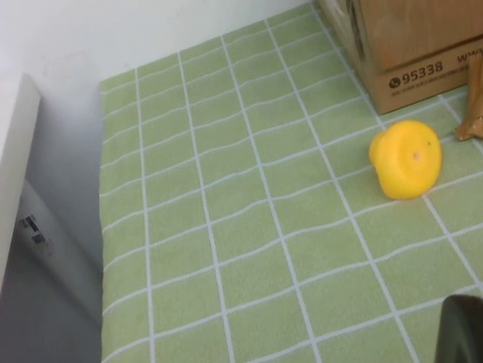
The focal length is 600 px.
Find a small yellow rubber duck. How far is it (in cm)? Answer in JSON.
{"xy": [405, 153], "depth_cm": 38.3}
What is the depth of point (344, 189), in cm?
42.2
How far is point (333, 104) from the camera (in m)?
0.50
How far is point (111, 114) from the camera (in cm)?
59.6
